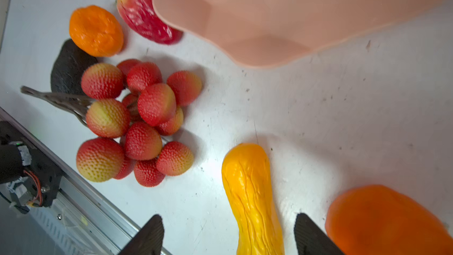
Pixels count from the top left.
Where does the yellow-orange elongated fruit located at (253, 197) sit, left or right, with respect to the gripper?
Options: right | left
Answer: right
How do I reposition the tool tip sideways and up or down so it's aimed at the fruit bowl located at (285, 3)?
Options: 5.8 cm to the left, then 10.4 cm up | 5.8 cm to the right, then 10.4 cm down | 5.8 cm to the left, then 10.4 cm down | 5.8 cm to the right, then 10.4 cm up
Answer: 5.8 cm to the right, then 10.4 cm up
How much further along its pointing direction must the tool tip go to reach the level of the yellow-orange elongated fruit located at (253, 197)?
Options: 5.0 cm | 8.4 cm
Answer: 5.0 cm
